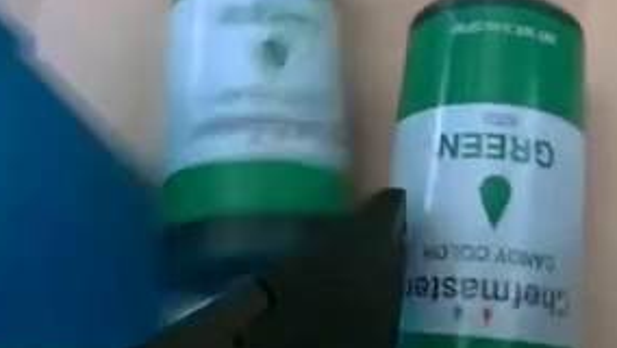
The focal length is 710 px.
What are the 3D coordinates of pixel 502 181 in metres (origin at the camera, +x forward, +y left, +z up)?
(0.099, -0.028, -0.001)

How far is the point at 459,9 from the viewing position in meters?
0.107

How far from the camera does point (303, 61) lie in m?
0.120

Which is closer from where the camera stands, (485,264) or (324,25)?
(485,264)

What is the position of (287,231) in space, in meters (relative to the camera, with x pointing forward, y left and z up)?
(0.111, 0.003, -0.009)

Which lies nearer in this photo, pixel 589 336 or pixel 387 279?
pixel 387 279

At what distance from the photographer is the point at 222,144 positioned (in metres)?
0.116

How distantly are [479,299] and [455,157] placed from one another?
0.020m

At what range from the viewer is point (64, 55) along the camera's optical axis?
17.5 cm

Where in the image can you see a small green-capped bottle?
(487, 190)

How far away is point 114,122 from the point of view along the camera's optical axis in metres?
0.165

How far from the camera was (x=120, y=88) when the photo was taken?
0.546ft

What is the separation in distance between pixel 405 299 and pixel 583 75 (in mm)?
46

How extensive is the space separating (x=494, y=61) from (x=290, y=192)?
37mm

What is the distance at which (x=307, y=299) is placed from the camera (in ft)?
0.238

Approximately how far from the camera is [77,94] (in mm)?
170

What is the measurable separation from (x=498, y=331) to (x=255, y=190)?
0.042 metres
